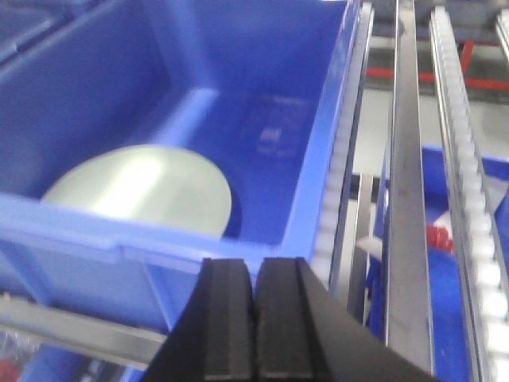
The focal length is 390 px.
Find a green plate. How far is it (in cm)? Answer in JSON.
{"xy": [139, 192], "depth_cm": 49.9}
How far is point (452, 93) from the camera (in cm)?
68.3
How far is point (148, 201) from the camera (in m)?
0.487
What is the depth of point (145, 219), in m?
0.465
